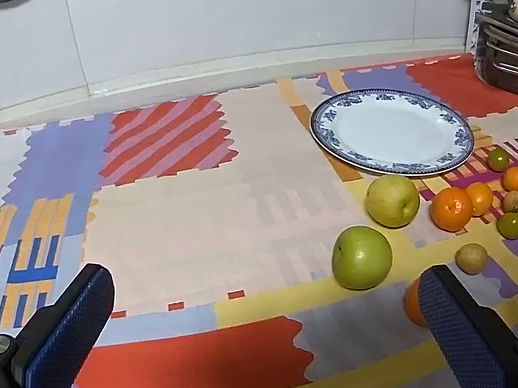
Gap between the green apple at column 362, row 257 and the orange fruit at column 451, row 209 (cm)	7.6
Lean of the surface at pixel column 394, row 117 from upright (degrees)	88
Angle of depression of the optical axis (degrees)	39
